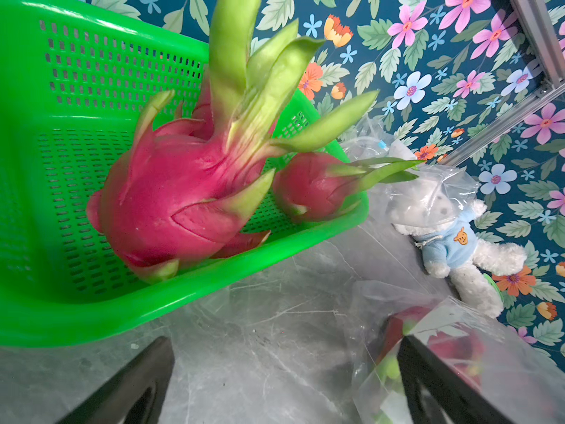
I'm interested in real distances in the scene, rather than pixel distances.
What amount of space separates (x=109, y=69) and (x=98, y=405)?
306 mm

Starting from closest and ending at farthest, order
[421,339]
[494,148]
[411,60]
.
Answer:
[421,339], [411,60], [494,148]

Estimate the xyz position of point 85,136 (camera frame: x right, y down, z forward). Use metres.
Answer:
(-0.212, -0.076, 0.263)

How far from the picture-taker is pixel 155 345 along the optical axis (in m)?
0.087

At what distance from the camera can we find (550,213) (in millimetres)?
587

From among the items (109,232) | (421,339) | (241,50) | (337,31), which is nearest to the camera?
(241,50)

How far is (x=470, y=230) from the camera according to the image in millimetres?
529

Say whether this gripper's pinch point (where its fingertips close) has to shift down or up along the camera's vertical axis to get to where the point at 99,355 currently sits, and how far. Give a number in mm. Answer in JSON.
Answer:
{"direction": "down", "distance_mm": 51}

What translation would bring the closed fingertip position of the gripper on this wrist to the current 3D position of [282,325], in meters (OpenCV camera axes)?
(-0.003, 0.073, 0.180)

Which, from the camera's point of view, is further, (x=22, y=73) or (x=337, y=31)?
(x=337, y=31)

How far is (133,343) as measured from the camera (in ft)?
0.648

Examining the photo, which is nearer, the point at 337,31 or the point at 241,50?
the point at 241,50

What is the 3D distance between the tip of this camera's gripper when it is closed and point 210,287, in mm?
78

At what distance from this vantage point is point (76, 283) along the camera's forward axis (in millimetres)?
197

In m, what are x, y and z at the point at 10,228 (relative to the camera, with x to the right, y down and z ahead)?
(-0.195, 0.011, 0.176)

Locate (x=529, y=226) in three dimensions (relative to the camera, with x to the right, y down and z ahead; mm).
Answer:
(669, 36, 616)

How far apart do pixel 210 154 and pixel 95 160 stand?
0.587 ft

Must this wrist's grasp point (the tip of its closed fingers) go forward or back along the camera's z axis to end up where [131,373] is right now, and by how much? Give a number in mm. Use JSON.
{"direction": "back", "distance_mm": 21}

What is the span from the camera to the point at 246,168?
168 millimetres

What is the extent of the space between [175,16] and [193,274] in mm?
413

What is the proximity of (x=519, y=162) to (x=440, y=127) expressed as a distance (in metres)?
0.237

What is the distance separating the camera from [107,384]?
7.1cm

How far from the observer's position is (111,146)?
0.272 meters

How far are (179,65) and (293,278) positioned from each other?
0.290 meters

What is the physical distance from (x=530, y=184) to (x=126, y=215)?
0.914 meters

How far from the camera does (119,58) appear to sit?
10.25 inches
